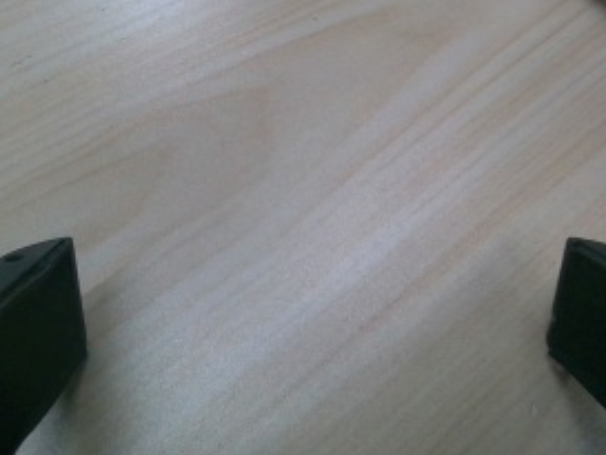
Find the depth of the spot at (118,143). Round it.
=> I'd estimate 12 cm.
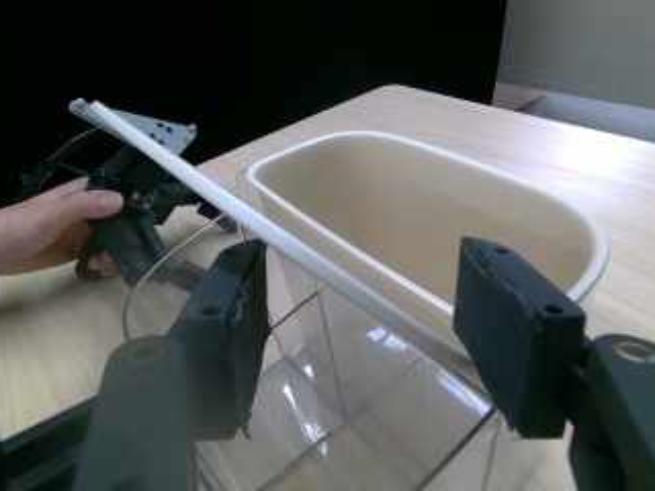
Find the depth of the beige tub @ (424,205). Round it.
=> I'd estimate 23 cm.
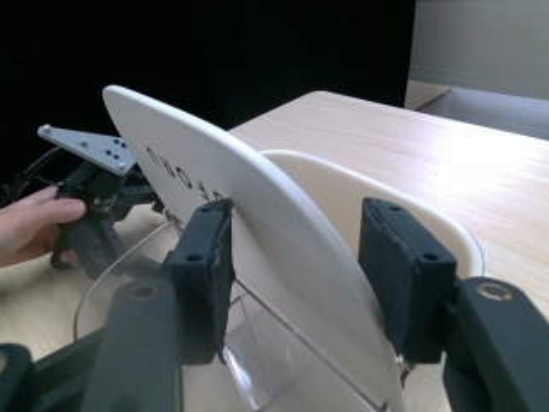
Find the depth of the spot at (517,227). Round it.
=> I'd estimate 34 cm.
